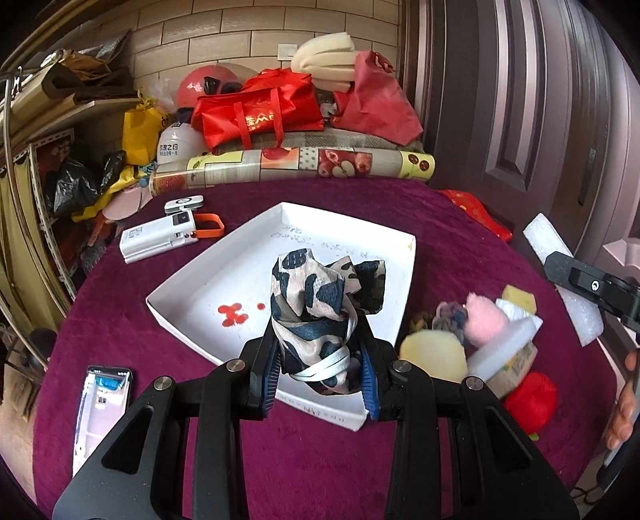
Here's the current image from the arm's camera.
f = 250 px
> From where this photo was taken, how far away is the surface at 356,336, in cm?
9.4 cm
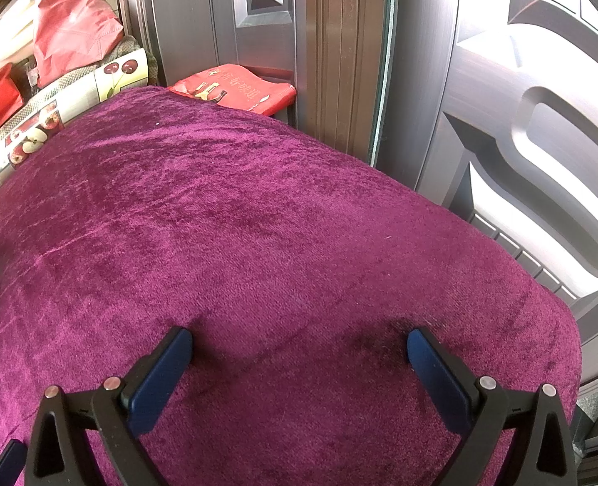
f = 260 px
> From where this photo was taken, how far away is the surface at 341,42, in cm?
24.2 cm
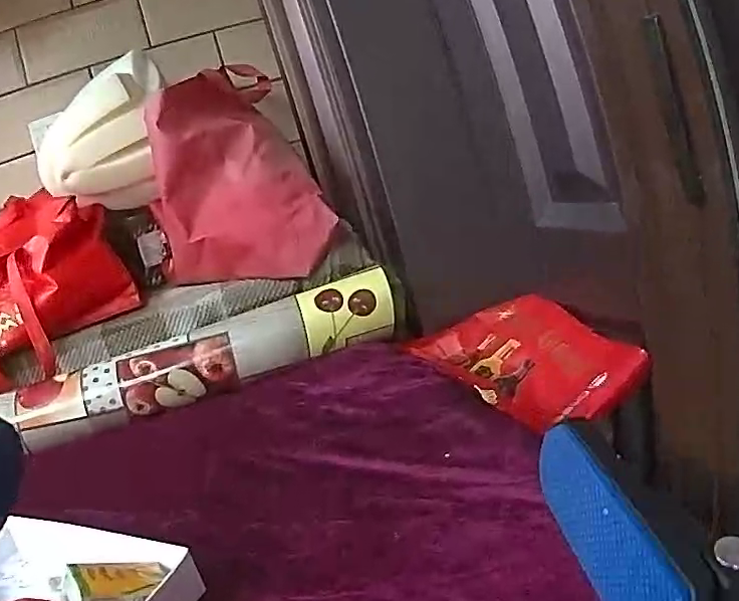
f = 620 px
> From where this photo was taken, how far away is the surface at 290,299, in cm?
85.1 cm
